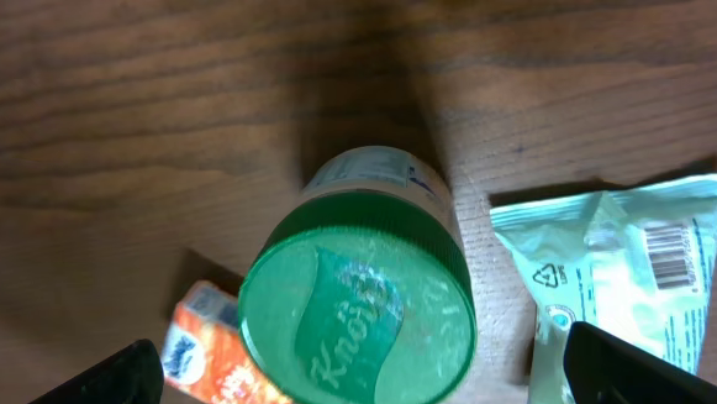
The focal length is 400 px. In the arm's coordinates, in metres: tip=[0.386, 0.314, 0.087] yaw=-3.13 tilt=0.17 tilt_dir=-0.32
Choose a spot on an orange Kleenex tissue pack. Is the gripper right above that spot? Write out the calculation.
Orange Kleenex tissue pack: pixel (210, 368)
Spot straight below the gripper: (360, 332)
Gap right in the image ≈ -0.083 m
Gap up in the image ≈ -0.074 m
Image right, in the arm's axes = (cos(yaw), sin(yaw)) = (cos(-3.13), sin(-3.13)) = (-1.000, -0.012)
Image up, in the arm's axes = (-sin(yaw), cos(yaw)) = (0.012, -1.000)
Move = gap right × image right + gap up × image up = -0.083 × (-1.000, -0.012) + (-0.074) × (0.012, -1.000) = (0.082, 0.075) m
New position = tip + move = (0.386, 0.314) + (0.082, 0.075) = (0.468, 0.389) m
Distance to move = √(0.082² + 0.075²) = 0.111 m
Lined up (within 0.02 m)? 0.111 ≥ 0.02, so no
